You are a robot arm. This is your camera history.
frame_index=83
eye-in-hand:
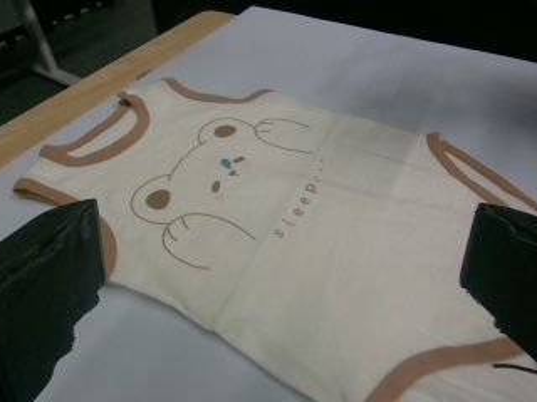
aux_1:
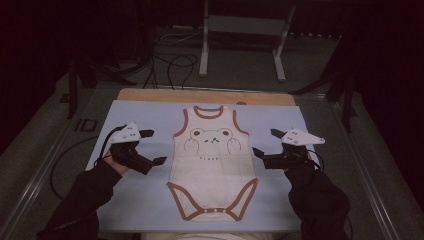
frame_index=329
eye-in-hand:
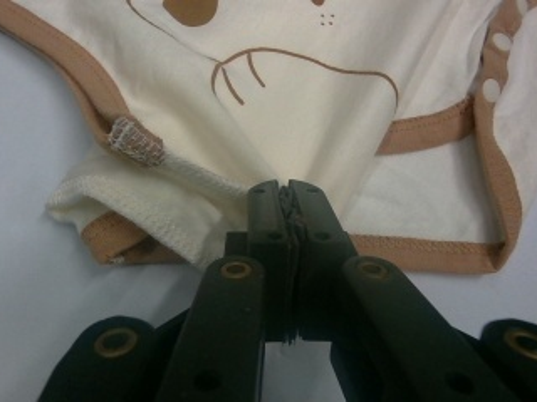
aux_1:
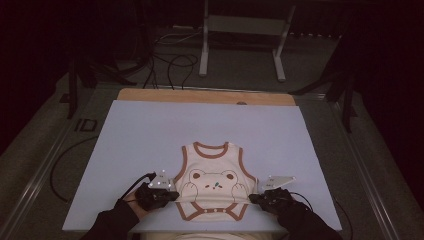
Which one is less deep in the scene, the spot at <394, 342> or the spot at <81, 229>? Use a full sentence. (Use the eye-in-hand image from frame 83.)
Looking at the spot at <394, 342> and the spot at <81, 229>, the camera sits closer to the spot at <81, 229>.
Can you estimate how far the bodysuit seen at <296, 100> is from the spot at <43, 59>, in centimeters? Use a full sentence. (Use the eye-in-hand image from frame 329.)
The direct distance between the spot at <43, 59> and the bodysuit seen at <296, 100> works out to 9.2cm.
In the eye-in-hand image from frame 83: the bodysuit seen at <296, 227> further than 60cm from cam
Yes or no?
no
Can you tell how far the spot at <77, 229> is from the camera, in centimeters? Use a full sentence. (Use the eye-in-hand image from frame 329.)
Seen from the camera, the spot at <77, 229> lies at a depth of 9.9cm.
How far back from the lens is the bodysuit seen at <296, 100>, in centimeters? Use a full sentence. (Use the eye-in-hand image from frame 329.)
In camera coordinates, the bodysuit seen at <296, 100> has a depth of 13.3cm.
